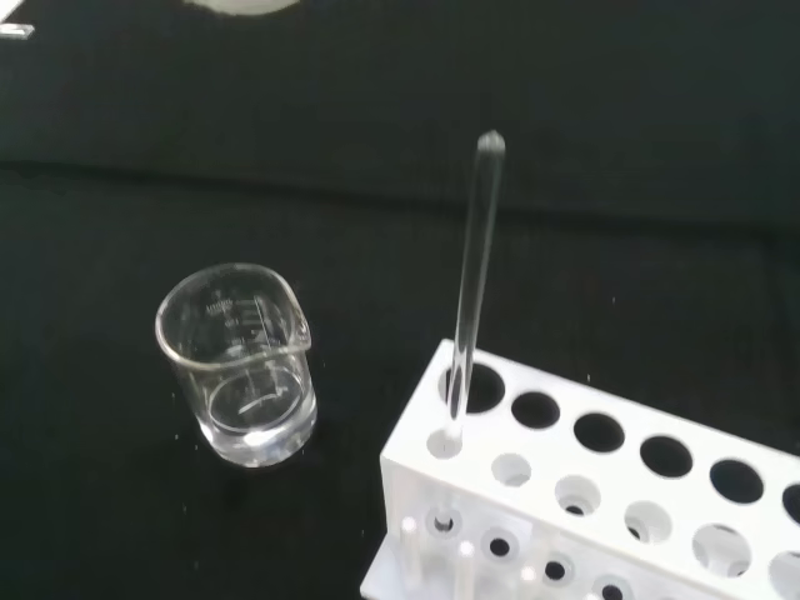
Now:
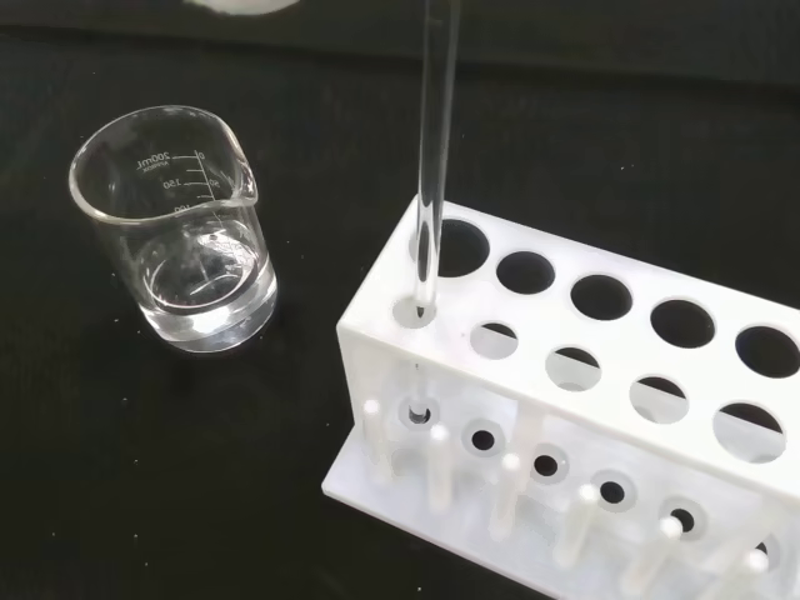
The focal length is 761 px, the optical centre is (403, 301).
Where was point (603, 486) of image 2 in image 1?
[604, 590]
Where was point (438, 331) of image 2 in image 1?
[464, 461]
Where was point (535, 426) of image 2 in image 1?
[546, 541]
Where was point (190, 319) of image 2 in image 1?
[244, 440]
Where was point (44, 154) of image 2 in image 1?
[109, 283]
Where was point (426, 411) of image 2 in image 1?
[450, 521]
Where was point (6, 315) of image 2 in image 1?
[80, 432]
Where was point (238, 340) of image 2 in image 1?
[284, 456]
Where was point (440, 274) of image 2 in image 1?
[467, 412]
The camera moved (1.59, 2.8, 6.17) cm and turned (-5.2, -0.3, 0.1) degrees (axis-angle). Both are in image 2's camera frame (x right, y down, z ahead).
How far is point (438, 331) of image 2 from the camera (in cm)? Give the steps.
In image 1: (464, 461)
Lens distortion: small
Corrected for the turn = (464, 461) rotated by (5.2, 0.3, -0.1) degrees = (467, 390)
Disparity in y = 390 − 331 = 59 px
Pixels from centre = 390 − 301 = 89 px
Depth = (focal length × move down − pixels from centre × move ahead) / disparity = (761 × 2.8 − 89 × 6.17) / 59 = (2130.8 − 549.13) / 59 = 1581.67 / 59 = 26.8 cm
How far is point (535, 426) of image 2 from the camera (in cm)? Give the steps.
In image 1: (546, 541)
Lens distortion: small
Corrected for the turn = (546, 541) rotated by (5.2, 0.3, -0.1) degrees = (547, 467)
Disparity in y = 467 − 426 = 41 px
Pixels from centre = 467 − 301 = 166 px
Depth = (focal length × move down − pixels from centre × move ahead) / disparity = (761 × 2.8 − 166 × 6.17) / 41 = (2130.8 − 1024.22) / 41 = 1106.58 / 41 = 27.0 cm
